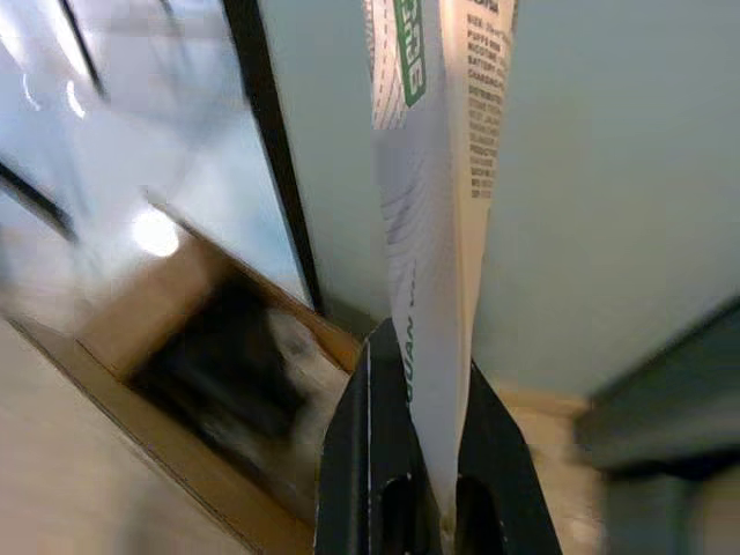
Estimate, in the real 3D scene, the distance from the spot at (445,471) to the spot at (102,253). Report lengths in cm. Looks like 103.4 centimeters.
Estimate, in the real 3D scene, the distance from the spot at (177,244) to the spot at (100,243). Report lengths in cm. Looks like 52.1 centimeters.
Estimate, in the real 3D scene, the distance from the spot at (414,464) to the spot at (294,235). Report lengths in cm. Looks like 47.2 centimeters.
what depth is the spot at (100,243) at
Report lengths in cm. Around 95.2 centimeters.
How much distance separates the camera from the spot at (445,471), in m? Somewhere near 0.066 meters.
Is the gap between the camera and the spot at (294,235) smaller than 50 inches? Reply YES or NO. YES
